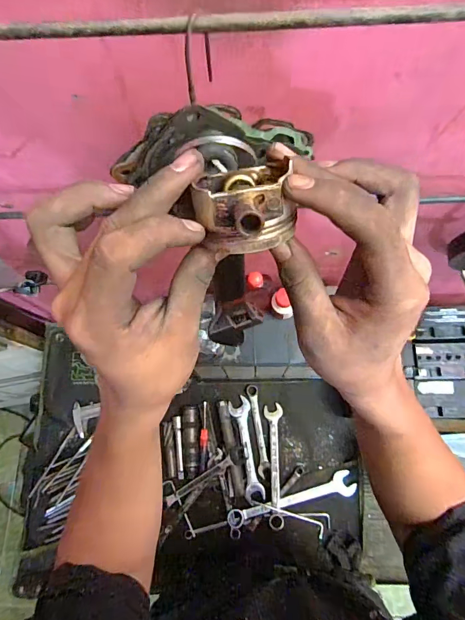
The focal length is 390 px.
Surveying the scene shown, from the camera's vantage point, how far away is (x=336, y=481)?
740 millimetres

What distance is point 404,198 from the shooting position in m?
0.213

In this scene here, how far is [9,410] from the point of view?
4.784 feet

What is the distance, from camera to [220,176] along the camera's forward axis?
21.2 cm

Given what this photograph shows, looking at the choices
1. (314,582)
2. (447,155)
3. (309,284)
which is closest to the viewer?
(309,284)

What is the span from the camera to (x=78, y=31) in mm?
197

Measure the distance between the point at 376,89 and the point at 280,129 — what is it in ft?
0.269

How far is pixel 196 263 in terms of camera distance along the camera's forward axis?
0.212m

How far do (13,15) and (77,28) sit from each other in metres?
0.087

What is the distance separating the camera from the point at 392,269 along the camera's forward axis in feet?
0.609

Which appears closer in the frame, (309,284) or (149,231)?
(149,231)

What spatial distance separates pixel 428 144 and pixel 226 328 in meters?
0.256

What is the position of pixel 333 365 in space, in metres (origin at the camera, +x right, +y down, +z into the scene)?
(0.059, 0.032, 0.228)

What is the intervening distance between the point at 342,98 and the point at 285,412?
610 millimetres

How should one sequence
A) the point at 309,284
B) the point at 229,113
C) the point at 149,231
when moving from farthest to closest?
the point at 229,113, the point at 309,284, the point at 149,231

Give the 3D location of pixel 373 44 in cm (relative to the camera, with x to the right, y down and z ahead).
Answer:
(9.6, -18.0, 26.5)

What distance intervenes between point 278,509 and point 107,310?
2.205 feet

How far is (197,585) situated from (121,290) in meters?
0.709

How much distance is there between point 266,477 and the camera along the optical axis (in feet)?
2.455

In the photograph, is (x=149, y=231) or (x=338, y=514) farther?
(x=338, y=514)

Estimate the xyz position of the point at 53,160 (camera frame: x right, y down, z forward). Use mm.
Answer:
(-169, -141, 369)

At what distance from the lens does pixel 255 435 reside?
0.779 m
